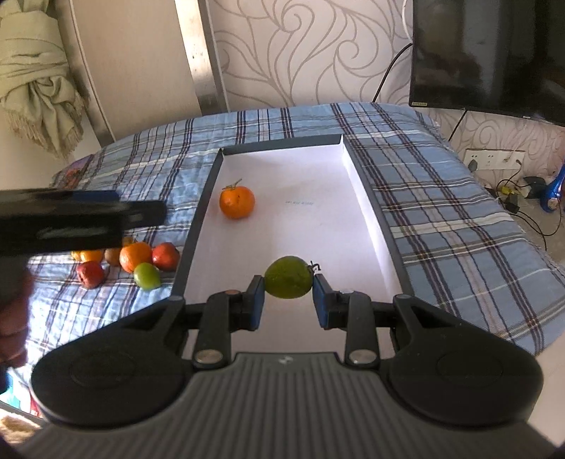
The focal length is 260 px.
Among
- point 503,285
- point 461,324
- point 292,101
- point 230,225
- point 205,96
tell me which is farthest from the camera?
point 292,101

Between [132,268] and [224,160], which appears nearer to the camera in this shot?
[132,268]

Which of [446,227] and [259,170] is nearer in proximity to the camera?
[446,227]

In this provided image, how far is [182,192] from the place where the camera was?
34.7 centimetres

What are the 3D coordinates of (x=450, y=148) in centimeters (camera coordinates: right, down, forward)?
(32.2, -13.8, 43.0)

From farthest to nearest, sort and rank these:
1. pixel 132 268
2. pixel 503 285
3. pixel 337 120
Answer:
1. pixel 337 120
2. pixel 132 268
3. pixel 503 285

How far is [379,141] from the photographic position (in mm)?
393

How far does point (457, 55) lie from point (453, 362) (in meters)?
0.672

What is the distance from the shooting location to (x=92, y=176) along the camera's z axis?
1.448ft

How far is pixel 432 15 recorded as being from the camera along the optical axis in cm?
36.9

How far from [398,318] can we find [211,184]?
0.858 ft

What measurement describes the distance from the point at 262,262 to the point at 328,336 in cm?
9.4

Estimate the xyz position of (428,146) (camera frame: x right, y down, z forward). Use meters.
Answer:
(0.227, -0.115, 0.367)

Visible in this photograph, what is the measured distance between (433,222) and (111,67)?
72.8 cm

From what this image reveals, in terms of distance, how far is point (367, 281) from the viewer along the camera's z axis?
214mm

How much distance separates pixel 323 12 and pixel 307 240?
53.1 cm

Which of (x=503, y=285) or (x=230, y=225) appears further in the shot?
(x=230, y=225)

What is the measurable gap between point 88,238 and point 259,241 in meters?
0.173

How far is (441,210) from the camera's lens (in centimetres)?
27.0

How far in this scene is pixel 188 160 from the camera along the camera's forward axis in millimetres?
412

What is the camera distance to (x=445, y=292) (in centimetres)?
19.1

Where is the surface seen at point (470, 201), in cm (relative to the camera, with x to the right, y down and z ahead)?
(23.7, -2.2, 27.7)

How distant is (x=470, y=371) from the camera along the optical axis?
0.042 meters
